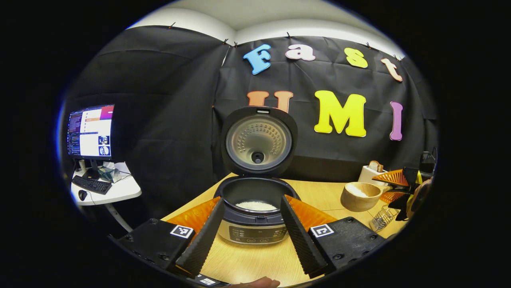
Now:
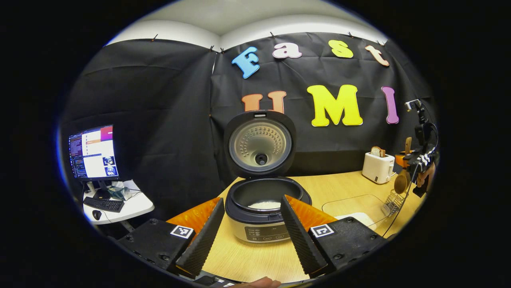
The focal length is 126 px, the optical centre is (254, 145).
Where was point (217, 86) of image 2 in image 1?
[224, 78]
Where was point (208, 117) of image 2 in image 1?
[210, 108]
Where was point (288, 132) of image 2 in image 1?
[290, 133]
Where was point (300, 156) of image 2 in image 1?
[297, 160]
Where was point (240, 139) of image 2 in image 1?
[239, 133]
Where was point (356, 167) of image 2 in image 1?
[351, 178]
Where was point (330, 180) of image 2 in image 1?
[324, 187]
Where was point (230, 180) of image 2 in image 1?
[223, 174]
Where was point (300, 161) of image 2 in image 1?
[296, 165]
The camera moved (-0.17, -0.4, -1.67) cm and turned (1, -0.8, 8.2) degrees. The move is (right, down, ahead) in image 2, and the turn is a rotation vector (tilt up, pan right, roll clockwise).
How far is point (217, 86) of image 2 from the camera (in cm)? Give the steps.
In image 1: (224, 78)
Lens distortion: too large to triangulate
Depth by eye ≈ 89.0 cm
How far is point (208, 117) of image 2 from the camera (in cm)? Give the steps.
In image 1: (210, 108)
Lens distortion: too large to triangulate
Depth by eye ≈ 90.9 cm
